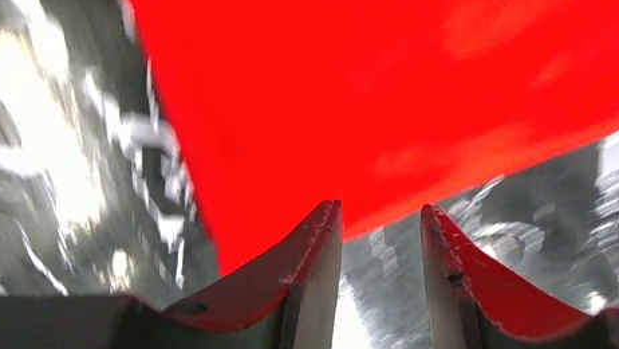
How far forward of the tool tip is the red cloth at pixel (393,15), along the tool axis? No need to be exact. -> 0.07 m.
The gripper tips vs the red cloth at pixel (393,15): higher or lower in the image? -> Lower.
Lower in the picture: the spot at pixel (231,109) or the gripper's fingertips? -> The gripper's fingertips.
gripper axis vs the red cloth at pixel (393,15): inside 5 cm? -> Yep.
